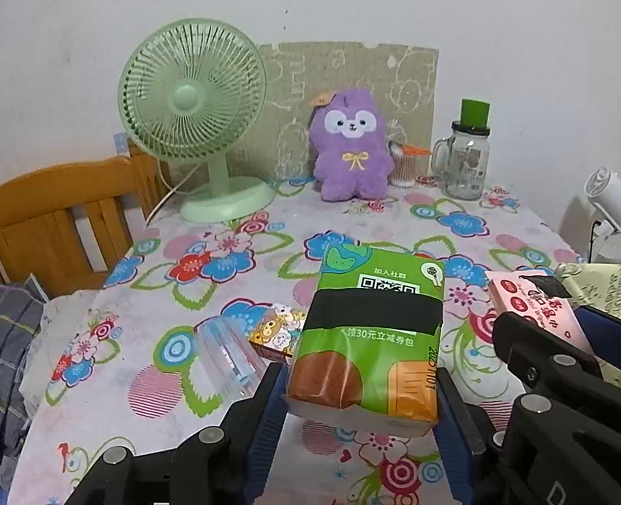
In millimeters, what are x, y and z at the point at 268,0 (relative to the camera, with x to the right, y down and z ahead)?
(-98, -483, 513)

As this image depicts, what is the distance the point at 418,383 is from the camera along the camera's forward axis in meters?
0.10

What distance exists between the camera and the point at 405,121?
648mm

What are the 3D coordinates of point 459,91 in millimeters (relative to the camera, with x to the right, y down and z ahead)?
(300, -349, 608)

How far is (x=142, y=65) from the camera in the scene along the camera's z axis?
374 millimetres

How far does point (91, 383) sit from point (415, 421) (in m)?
0.32

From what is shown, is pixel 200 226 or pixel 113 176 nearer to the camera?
pixel 200 226

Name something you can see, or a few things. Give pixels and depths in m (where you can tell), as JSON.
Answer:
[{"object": "green fan", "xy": [196, 112], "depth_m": 0.415}, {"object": "cotton-swab cup", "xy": [404, 165], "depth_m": 0.610}, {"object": "clear plastic pack", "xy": [226, 357]}, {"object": "green tissue pack", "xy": [373, 340], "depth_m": 0.109}, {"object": "yellow cartoon pack", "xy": [275, 338], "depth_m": 0.283}, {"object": "glass jar", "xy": [468, 156]}]

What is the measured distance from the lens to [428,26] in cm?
53.8

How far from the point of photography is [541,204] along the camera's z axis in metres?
0.74

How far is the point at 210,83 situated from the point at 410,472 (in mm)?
477

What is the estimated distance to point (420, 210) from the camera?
0.54 m

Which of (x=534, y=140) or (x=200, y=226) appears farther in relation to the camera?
(x=534, y=140)

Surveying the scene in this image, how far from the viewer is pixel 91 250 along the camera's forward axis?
0.75 m

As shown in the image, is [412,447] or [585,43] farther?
[585,43]

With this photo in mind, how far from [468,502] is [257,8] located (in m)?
0.72

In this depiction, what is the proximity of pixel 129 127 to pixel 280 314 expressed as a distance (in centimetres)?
36.6

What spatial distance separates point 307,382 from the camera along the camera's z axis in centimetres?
10.3
